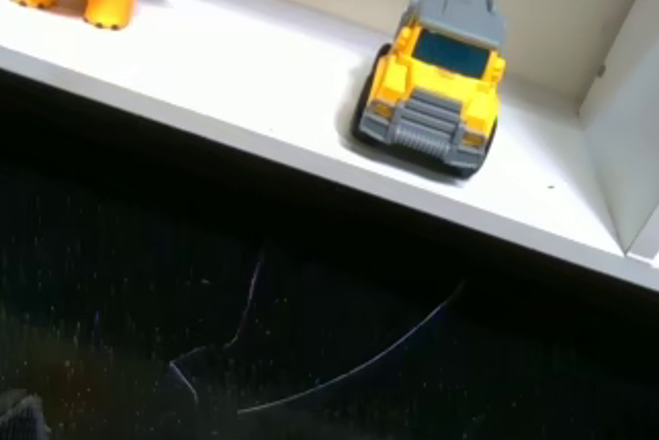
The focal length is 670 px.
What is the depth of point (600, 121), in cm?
39.5
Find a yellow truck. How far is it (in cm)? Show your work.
Position in the image: (426, 105)
Edge pixels: (381, 51), (496, 89)
Apparent size = √((496 − 381)² + (89 − 51)²) = 121 px
True size ≈ 5.4 cm
Distance = focal length × true size ÷ apparent size = 670 × 5.4 ÷ 121 = 29.9 cm
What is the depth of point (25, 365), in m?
0.277
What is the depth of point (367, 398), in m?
0.312
